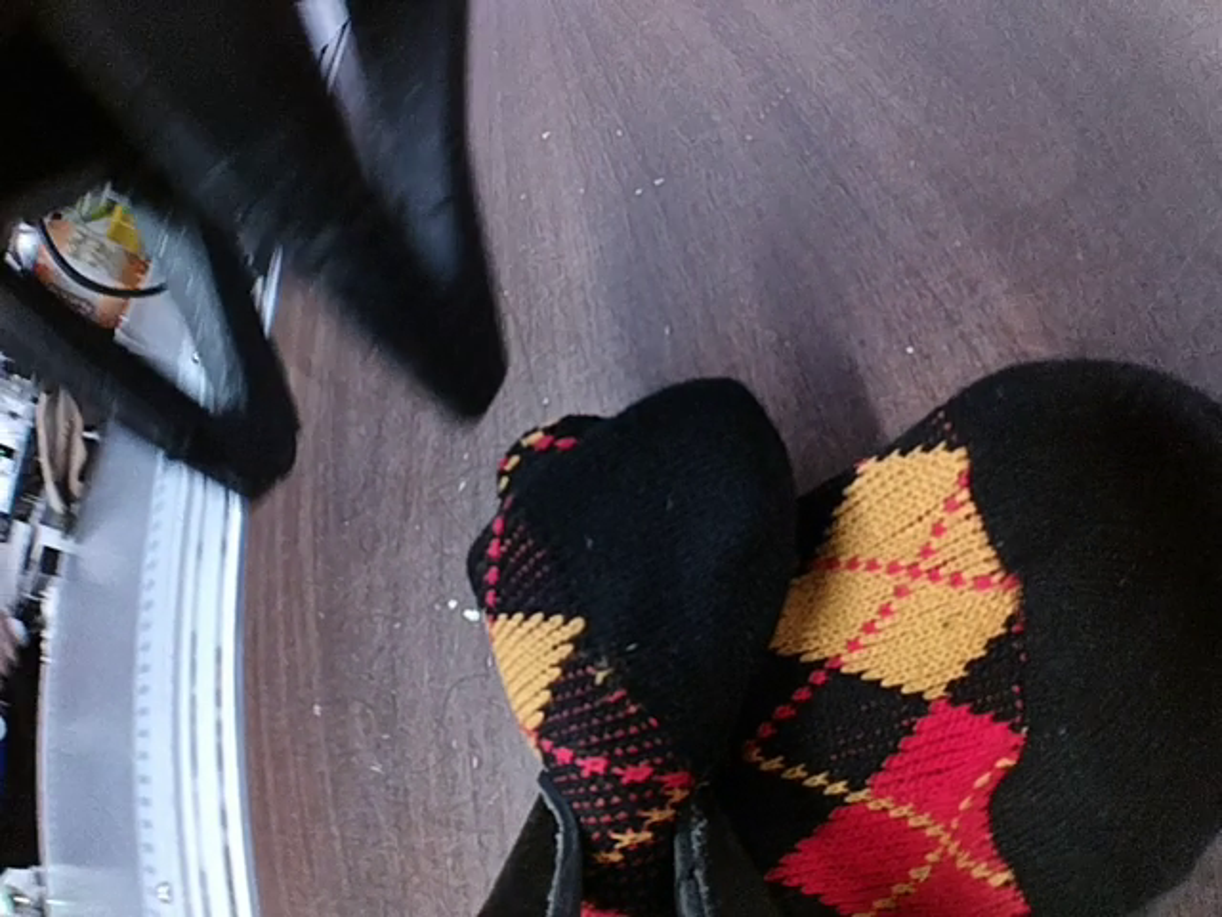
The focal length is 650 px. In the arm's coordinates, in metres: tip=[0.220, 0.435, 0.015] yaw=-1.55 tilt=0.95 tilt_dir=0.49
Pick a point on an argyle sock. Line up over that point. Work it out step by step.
Argyle sock: at (634, 554)
Spot straight below the gripper: (630, 801)
Gap right in the image ~ 0.016 m
Gap up in the image ~ 0.034 m
Image right, in the arm's axes = (cos(yaw), sin(yaw)) = (cos(-1.55), sin(-1.55)) = (0.021, -1.000)
Image up, in the arm's axes = (-sin(yaw), cos(yaw)) = (1.000, 0.021)
Move = gap right * image right + gap up * image up = 0.016 * (0.021, -1.000) + 0.034 * (1.000, 0.021) = (0.034, -0.015) m
New position = tip + move = (0.220, 0.435) + (0.034, -0.015) = (0.254, 0.420) m
Distance to move = sqrt(0.034**2 + (-0.015)**2) = 0.037 m
Lined up already (within 0.02 m)? 0.037 >= 0.02, so no
